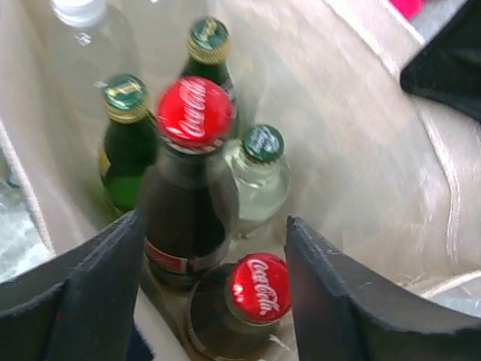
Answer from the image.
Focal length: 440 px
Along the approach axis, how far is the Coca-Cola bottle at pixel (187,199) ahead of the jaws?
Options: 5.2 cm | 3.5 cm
3.5 cm
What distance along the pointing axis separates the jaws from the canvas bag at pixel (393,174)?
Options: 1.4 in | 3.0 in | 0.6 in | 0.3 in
3.0 in
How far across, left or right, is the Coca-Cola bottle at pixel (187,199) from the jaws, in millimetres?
Left: 15 mm
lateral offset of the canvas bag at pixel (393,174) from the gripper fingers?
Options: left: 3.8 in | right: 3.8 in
right: 3.8 in
